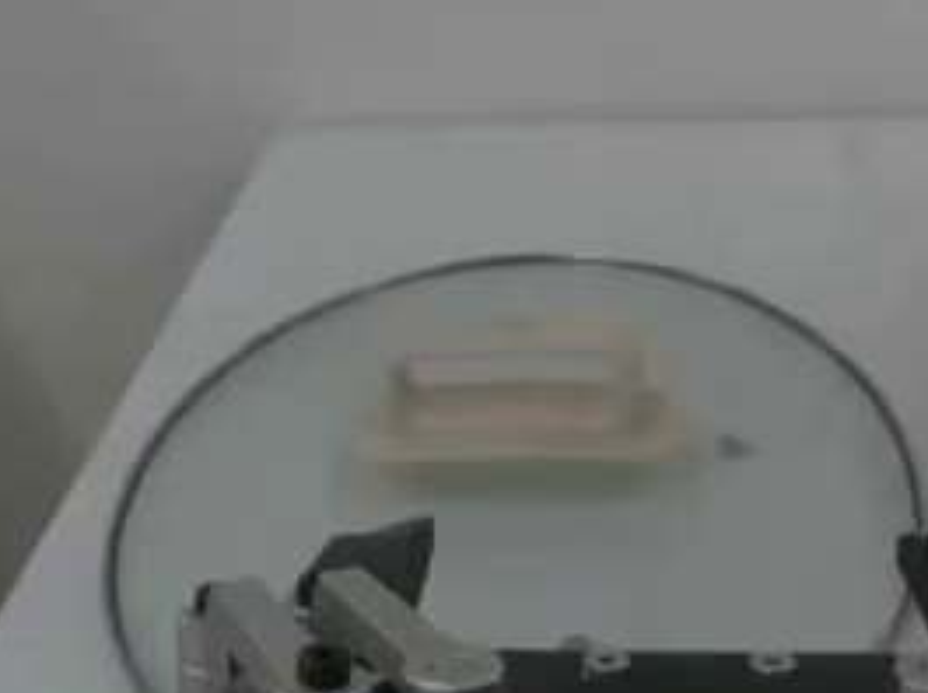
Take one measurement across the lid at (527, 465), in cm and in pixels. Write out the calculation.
Physical span ≈ 28.0 cm
Opposite edges: (123, 499), (901, 435)
Span in pixels = sqrt((901 - 123)^2 + (499 - 435)^2) = 781 px
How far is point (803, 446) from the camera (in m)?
0.419
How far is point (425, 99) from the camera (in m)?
0.638
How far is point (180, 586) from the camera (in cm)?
37.0
